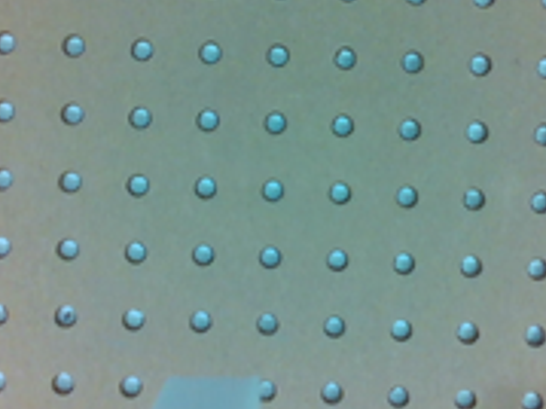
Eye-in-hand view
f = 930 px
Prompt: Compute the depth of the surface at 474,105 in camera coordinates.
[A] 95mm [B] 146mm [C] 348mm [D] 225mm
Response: [C] 348mm

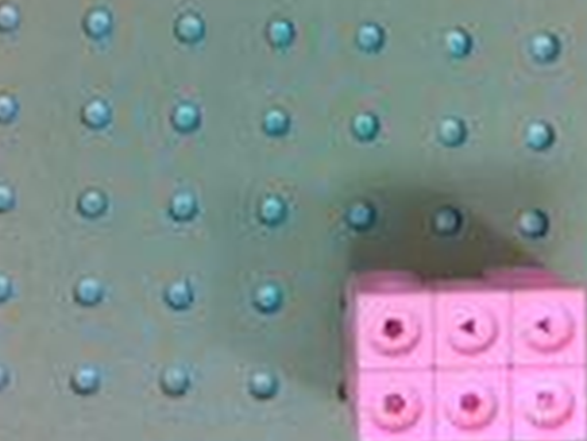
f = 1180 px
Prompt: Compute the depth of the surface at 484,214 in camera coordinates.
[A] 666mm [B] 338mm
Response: [B] 338mm

